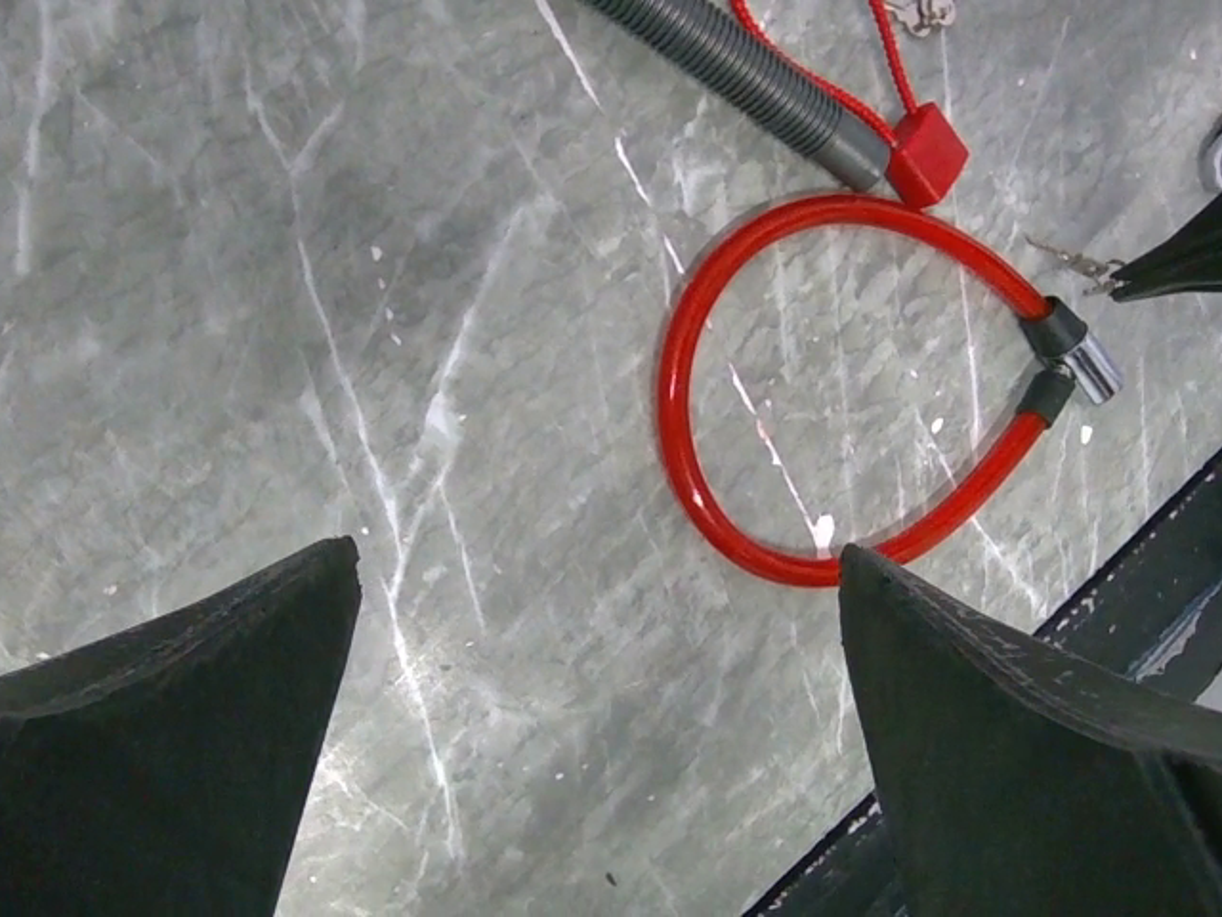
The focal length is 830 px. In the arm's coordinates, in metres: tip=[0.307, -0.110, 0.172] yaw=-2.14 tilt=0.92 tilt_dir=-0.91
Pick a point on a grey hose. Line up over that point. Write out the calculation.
Grey hose: at (695, 37)
Spot straight below the gripper: (431, 493)
Gap right in the picture ≈ 0.091 m
Gap up in the picture ≈ 0.170 m
Picture right, in the arm's axes = (cos(yaw), sin(yaw)) = (cos(-2.14), sin(-2.14)) = (-0.539, -0.842)
Picture up, in the arm's axes = (-sin(yaw), cos(yaw)) = (0.842, -0.539)
Move = gap right · picture right + gap up · picture up = 0.091 · (-0.539, -0.842) + 0.170 · (0.842, -0.539) = (0.094, -0.168) m
Goal = tip + move = (0.307, -0.110) + (0.094, -0.168) = (0.401, -0.278) m
Distance to move = √(0.094² + (-0.168)²) = 0.193 m
Lined up already (within 0.02 m)? 0.193 ≥ 0.02, so no
